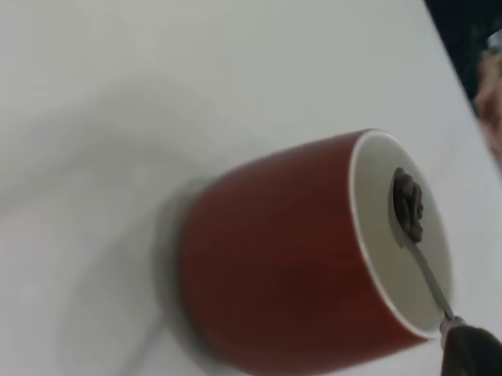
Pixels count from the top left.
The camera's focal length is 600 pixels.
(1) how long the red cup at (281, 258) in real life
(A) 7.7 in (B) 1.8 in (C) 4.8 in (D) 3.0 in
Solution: (C)
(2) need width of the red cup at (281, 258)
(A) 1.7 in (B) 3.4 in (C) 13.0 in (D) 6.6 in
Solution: (B)
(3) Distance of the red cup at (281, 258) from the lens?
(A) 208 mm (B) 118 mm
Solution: (A)
